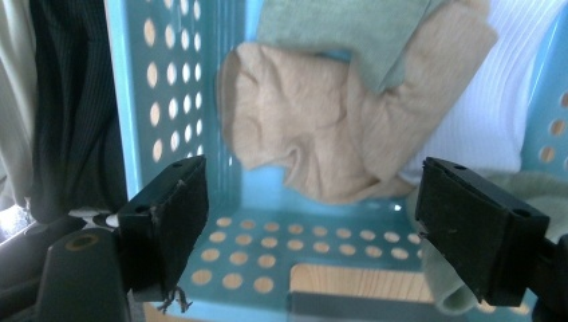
- Is the spot at pixel (361, 102) nearer to the point the photo was taken from than the spot at pixel (134, 69)?
- No
- Is the spot at pixel (228, 83) nearer to the point the photo was taken from than the spot at pixel (165, 59)?
- No
- Is the spot at pixel (31, 199) nearer to the point the photo was taken from than the spot at pixel (224, 136)?
- No
- What distance separates the spot at pixel (535, 30) from the camera? No need to be exact. Answer in a sentence.
- Relative to the camera, the spot at pixel (535, 30) sits at a depth of 0.14 meters.
- Distance between the spot at pixel (31, 199) and the spot at pixel (228, 83) please
No need to be exact. Answer in a sentence.
- The segment joining the spot at pixel (31, 199) and the spot at pixel (228, 83) has a length of 0.23 meters.
- Between the spot at pixel (165, 59) and the spot at pixel (535, 30), what's the distance? No need to be exact. Answer in a sentence.
- The actual distance between the spot at pixel (165, 59) and the spot at pixel (535, 30) is close to 0.17 meters.
